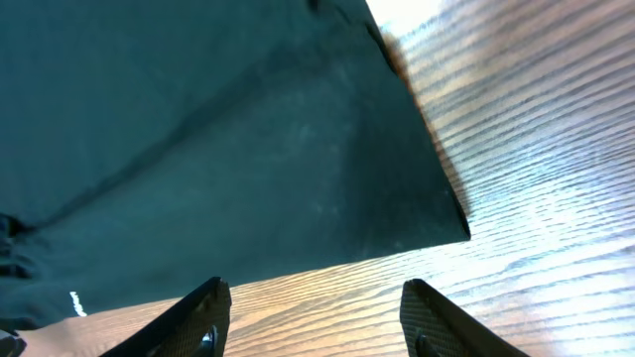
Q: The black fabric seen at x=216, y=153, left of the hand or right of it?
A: left
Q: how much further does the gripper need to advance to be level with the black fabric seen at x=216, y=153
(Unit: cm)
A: 11.3
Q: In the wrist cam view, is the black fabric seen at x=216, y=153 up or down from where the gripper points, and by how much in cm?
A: 0.3 up
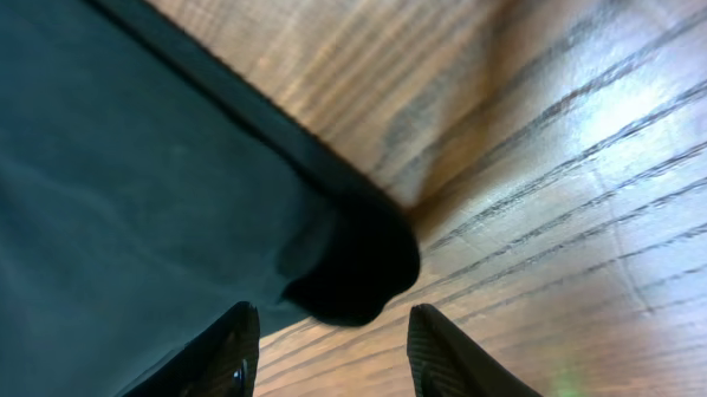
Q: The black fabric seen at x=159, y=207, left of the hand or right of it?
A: left
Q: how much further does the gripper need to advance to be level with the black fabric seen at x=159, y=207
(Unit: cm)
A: 2.9
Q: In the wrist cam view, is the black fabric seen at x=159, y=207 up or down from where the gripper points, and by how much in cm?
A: 1.7 up
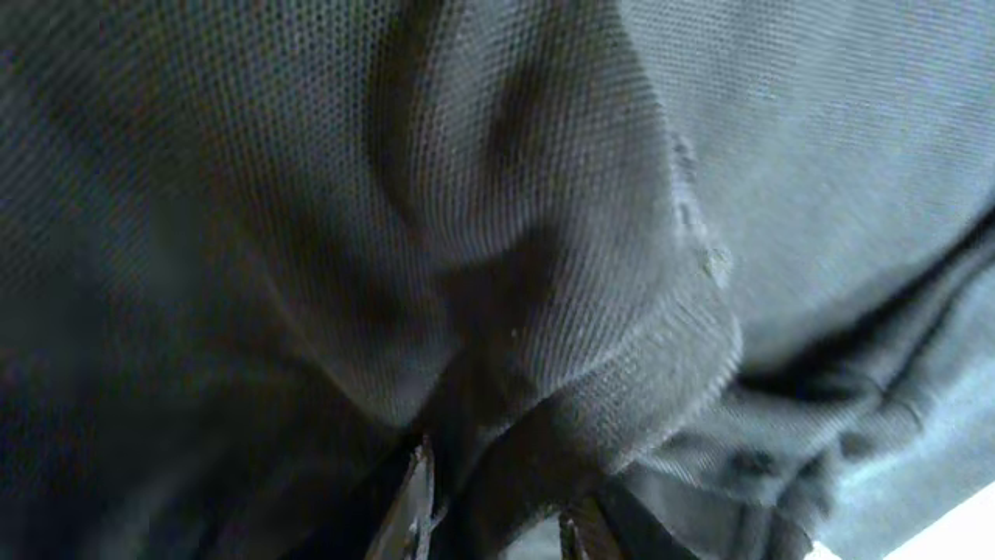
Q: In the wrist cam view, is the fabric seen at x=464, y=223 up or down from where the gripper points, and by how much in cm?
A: 4.7 up
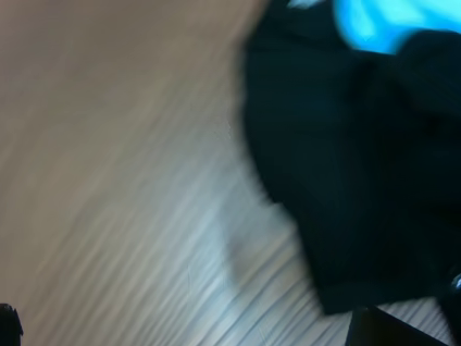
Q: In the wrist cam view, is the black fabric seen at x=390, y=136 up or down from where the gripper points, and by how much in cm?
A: 1.6 up
